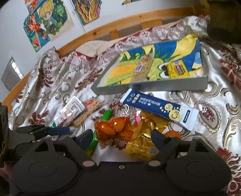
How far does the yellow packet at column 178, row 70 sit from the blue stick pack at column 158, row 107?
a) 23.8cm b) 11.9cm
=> b
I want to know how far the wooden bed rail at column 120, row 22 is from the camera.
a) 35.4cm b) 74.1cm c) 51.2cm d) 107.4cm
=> c
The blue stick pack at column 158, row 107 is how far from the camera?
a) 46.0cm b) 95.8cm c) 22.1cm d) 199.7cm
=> c
